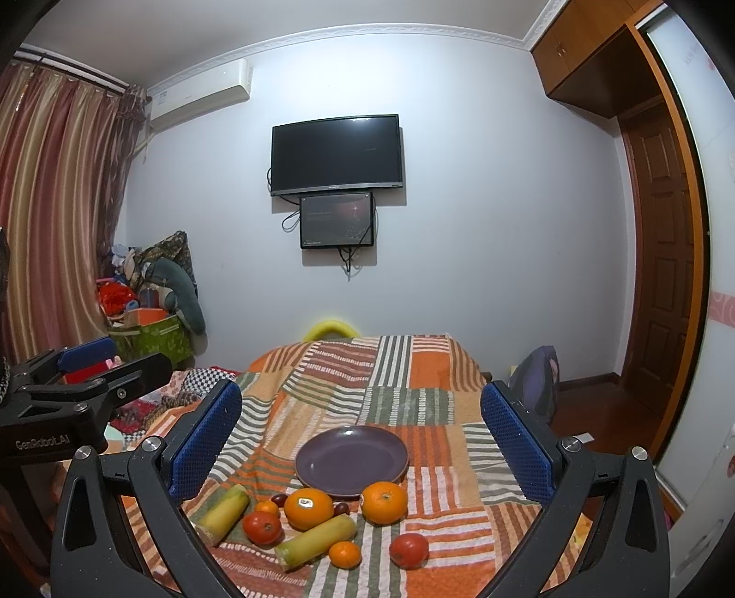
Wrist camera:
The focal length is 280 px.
- From this vantage point, how far off is the empty purple plate at (x=352, y=460)?
Options: 0.44 m | 0.69 m
- 0.44 m
- From this vantage point, how far off is the spot at pixel (x=542, y=116)?
Options: 2.02 m | 0.85 m | 1.31 m | 0.56 m
- 1.31 m
- From this vantage point, how far off is the spot at pixel (x=262, y=326)?
Options: 1.64 m | 0.92 m | 0.51 m
- 1.64 m
- From this vantage point, how far off is the spot at pixel (x=227, y=454)?
Options: 0.20 m | 0.42 m
- 0.42 m
- From this vantage point, how far off is the spot at pixel (x=558, y=325)?
Options: 3.08 m | 1.53 m
- 1.53 m
